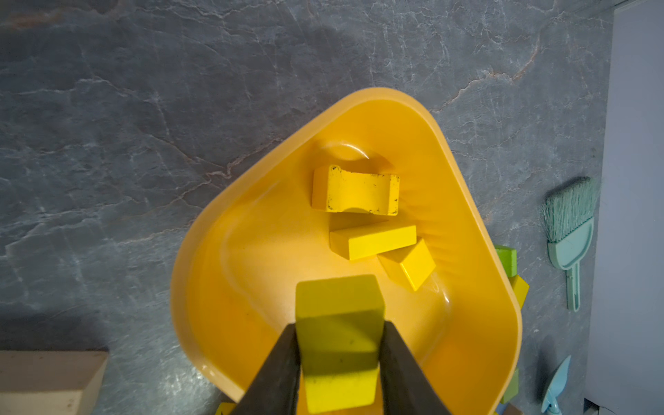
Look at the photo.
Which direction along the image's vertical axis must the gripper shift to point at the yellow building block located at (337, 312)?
Up.

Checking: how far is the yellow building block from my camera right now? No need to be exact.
~0.08 m.

